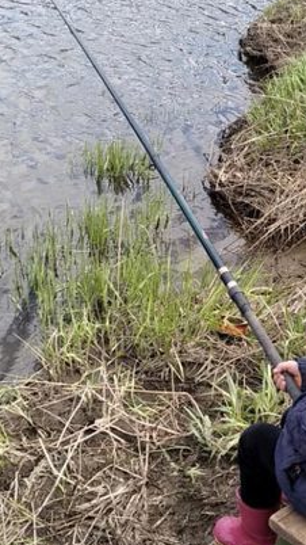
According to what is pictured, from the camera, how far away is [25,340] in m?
4.58

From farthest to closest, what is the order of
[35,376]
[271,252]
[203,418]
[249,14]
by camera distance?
[249,14], [271,252], [35,376], [203,418]

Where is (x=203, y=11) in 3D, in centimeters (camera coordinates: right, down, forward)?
(69, -354, 1104)

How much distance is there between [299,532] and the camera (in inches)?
87.9

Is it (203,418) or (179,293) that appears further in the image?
(179,293)

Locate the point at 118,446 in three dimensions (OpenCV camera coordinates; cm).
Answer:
(-14, 72, 341)

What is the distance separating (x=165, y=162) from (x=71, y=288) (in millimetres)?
2502

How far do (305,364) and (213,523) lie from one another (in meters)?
0.86

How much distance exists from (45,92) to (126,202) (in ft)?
8.30

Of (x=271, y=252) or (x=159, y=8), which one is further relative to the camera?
(x=159, y=8)

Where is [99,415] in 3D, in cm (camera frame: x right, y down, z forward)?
(-23, 62, 359)

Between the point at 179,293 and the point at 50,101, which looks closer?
the point at 179,293

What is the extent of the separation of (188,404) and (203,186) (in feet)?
10.0

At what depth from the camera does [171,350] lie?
396 centimetres

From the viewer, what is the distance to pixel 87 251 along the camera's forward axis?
522 centimetres

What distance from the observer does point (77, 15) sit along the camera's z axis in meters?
10.6

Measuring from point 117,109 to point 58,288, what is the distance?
3.48m

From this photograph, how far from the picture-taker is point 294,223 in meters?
5.34

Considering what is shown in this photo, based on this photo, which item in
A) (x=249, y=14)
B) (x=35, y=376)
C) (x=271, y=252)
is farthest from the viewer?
(x=249, y=14)

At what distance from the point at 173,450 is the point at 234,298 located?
69 centimetres

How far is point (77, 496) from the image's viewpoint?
3.18 meters

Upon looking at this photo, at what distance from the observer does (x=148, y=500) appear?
3.14m

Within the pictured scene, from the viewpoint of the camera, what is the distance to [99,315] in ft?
14.6
